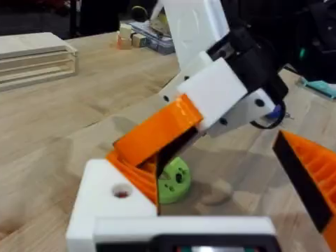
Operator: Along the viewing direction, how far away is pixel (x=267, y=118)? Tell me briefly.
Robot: Seen from the camera, pixel (x=267, y=118) lies at a depth of 58.7 cm.
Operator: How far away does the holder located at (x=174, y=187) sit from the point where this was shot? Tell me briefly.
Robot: The holder located at (x=174, y=187) has a depth from the camera of 33.7 cm.
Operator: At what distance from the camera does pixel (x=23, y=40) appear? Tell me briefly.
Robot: Relative to the camera, pixel (x=23, y=40) sits at a depth of 49.5 cm.
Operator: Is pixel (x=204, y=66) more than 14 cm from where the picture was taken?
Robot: Yes.
